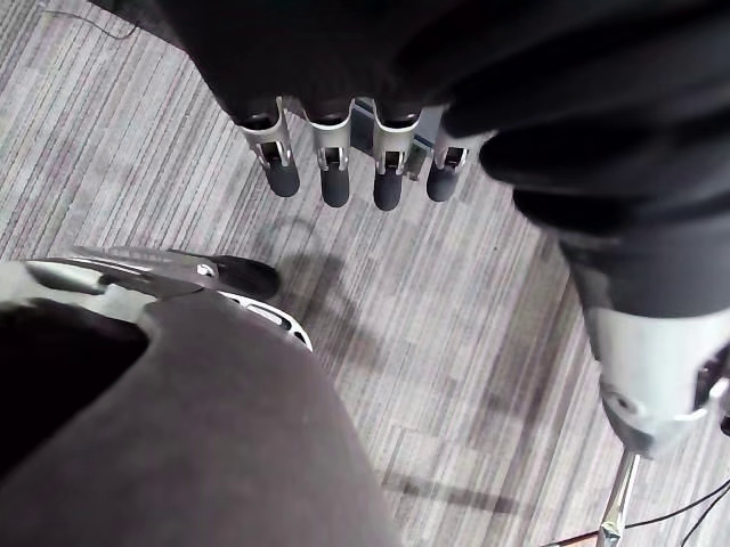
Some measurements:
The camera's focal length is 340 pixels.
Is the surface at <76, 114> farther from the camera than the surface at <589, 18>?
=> Yes
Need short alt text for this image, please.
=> Robotic hand fingers above a grey streaked floor
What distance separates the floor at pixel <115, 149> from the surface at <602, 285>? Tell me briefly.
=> Just about 63.1cm.
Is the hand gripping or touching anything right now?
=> The four fingers near the top don't appear to be holding anything, though a slim metallic item meets the tip of the large part at right.
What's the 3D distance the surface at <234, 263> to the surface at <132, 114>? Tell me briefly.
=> 25.6cm
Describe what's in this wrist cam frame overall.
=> The view looks down past a robotic hand with black and silver-grey fingers toward a grey, streaky-patterned floor. A large dark grey rounded shape fills the lower left, and a big blurry black and light grey part comes in from the upper right. Thin cables and a slim metallic item show near the bottom right corner.
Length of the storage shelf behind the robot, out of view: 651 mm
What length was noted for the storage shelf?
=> The storage shelf is noted as 651 mm long.
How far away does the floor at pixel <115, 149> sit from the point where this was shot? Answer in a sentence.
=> It's roughly 50.1cm from the lens.
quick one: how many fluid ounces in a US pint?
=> 16 US fluid ounces
